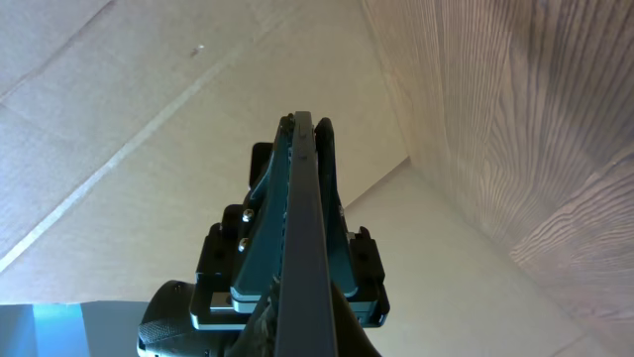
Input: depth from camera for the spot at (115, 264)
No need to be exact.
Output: Roughly 0.60 m
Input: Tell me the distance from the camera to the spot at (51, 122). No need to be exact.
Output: Roughly 0.37 m
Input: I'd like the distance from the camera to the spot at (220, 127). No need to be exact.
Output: Roughly 0.51 m
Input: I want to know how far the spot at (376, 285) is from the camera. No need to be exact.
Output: Roughly 0.16 m
